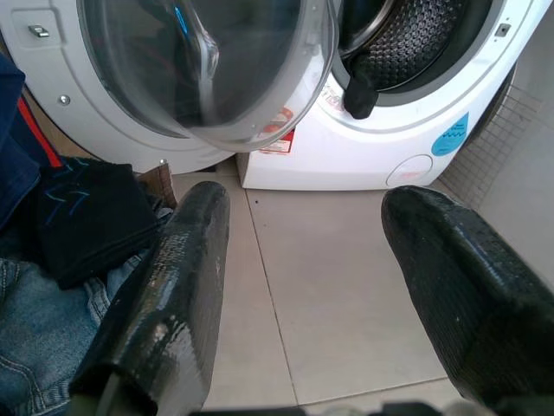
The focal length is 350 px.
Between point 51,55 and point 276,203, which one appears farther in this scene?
point 276,203

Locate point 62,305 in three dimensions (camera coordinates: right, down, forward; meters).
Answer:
(-0.148, 0.073, 0.240)

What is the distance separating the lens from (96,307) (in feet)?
0.769

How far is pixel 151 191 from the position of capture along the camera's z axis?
364mm

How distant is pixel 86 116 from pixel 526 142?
2.959 ft

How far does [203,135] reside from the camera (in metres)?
0.416

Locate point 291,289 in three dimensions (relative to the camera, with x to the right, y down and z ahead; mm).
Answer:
(27, 173, 676)

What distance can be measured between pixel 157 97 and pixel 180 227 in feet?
1.198

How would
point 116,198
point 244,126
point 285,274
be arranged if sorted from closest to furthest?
point 116,198 < point 244,126 < point 285,274

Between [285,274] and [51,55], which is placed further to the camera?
[285,274]

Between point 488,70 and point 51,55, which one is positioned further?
point 488,70

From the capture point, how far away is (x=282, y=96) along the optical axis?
43.6 cm

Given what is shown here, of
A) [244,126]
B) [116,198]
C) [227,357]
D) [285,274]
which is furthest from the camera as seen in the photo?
[285,274]

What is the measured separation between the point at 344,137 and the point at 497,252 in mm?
699

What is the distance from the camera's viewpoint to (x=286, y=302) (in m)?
0.652

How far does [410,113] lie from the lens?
755mm

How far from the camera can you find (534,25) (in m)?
0.676

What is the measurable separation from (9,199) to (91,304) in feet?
0.406

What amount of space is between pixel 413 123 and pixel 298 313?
47.6cm

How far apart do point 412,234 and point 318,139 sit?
667 millimetres

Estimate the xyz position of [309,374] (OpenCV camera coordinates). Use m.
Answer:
(0.051, 0.278, 0.553)

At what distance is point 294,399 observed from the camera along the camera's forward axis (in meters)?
0.521

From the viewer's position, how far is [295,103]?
0.458 meters
